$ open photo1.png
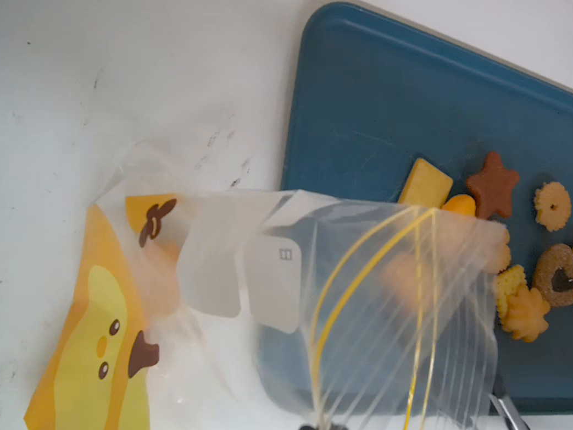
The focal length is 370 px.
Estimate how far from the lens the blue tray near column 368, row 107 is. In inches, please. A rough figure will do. 11
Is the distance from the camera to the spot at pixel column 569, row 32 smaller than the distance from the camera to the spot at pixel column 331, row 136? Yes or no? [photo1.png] no
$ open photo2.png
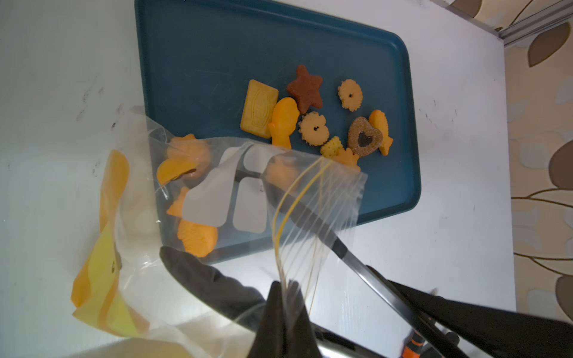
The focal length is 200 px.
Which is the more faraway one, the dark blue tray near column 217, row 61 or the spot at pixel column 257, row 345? dark blue tray near column 217, row 61
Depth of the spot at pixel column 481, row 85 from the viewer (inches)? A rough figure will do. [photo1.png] 12
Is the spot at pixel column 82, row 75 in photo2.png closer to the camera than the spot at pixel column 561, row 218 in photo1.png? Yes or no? yes
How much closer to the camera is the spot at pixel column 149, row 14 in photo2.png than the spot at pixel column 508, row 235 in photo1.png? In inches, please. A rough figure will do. 4
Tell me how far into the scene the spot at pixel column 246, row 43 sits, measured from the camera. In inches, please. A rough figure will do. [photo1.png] 10
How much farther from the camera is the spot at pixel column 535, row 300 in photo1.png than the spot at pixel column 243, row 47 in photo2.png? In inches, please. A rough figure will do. 2
